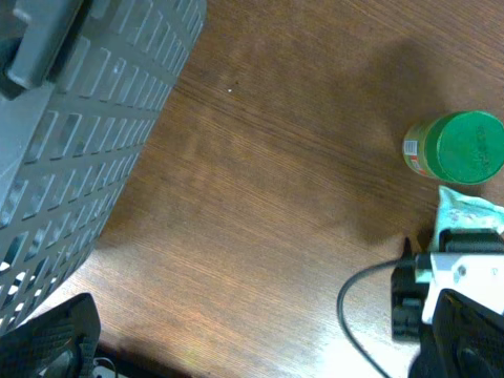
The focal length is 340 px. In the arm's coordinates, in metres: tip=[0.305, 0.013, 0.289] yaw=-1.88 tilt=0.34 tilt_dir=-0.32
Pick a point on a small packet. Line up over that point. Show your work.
Small packet: at (467, 213)
Spot straight below the gripper: (268, 189)
Gap right in the image ≈ 0.208 m
Gap up in the image ≈ -0.018 m
Image right, in the arm's axes = (cos(yaw), sin(yaw)) = (cos(-1.88), sin(-1.88)) = (-0.304, -0.953)
Image up, in the arm's axes = (-sin(yaw), cos(yaw)) = (0.953, -0.304)
Move = gap right × image right + gap up × image up = 0.208 × (-0.304, -0.953) + (-0.018) × (0.953, -0.304) = (-0.080, -0.193) m
New position = tip + move = (0.305, 0.013) + (-0.080, -0.193) = (0.225, -0.180) m
Length of the move = √((-0.080)² + (-0.193)²) = 0.209 m
Already lined up (within 0.02 m)? 0.209 ≥ 0.02, so no
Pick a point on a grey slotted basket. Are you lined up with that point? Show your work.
Grey slotted basket: at (65, 134)
Spot straight below the gripper: (268, 189)
Gap right in the image ≈ -0.109 m
Gap up in the image ≈ 0.053 m
Image right, in the arm's axes = (cos(yaw), sin(yaw)) = (cos(-1.88), sin(-1.88)) = (-0.304, -0.953)
Image up, in the arm's axes = (-sin(yaw), cos(yaw)) = (0.953, -0.304)
Move = gap right × image right + gap up × image up = -0.109 × (-0.304, -0.953) + 0.053 × (0.953, -0.304) = (0.084, 0.088) m
New position = tip + move = (0.305, 0.013) + (0.084, 0.088) = (0.389, 0.101) m
Length of the move = √(0.084² + 0.088²) = 0.122 m
Lined up (within 0.02 m)? 0.122 ≥ 0.02, so no
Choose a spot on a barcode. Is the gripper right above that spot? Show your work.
Barcode: at (411, 143)
Spot straight below the gripper: (268, 189)
Gap right in the image ≈ 0.151 m
Gap up in the image ≈ 0.054 m
Image right, in the arm's axes = (cos(yaw), sin(yaw)) = (cos(-1.88), sin(-1.88)) = (-0.304, -0.953)
Image up, in the arm's axes = (-sin(yaw), cos(yaw)) = (0.953, -0.304)
Move = gap right × image right + gap up × image up = 0.151 × (-0.304, -0.953) + 0.054 × (0.953, -0.304) = (0.006, -0.160) m
New position = tip + move = (0.305, 0.013) + (0.006, -0.160) = (0.311, -0.147) m
Length of the move = √(0.006² + (-0.160)²) = 0.160 m
Lined up (within 0.02 m)? 0.160 ≥ 0.02, so no
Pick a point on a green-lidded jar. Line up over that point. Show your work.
Green-lidded jar: at (458, 145)
Spot straight below the gripper: (268, 189)
Gap right in the image ≈ 0.170 m
Gap up in the image ≈ 0.051 m
Image right, in the arm's axes = (cos(yaw), sin(yaw)) = (cos(-1.88), sin(-1.88)) = (-0.304, -0.953)
Image up, in the arm's axes = (-sin(yaw), cos(yaw)) = (0.953, -0.304)
Move = gap right × image right + gap up × image up = 0.170 × (-0.304, -0.953) + 0.051 × (0.953, -0.304) = (-0.003, -0.178) m
New position = tip + move = (0.305, 0.013) + (-0.003, -0.178) = (0.302, -0.165) m
Length of the move = √((-0.003)² + (-0.178)²) = 0.178 m
Already lined up (within 0.02 m)? 0.178 ≥ 0.02, so no
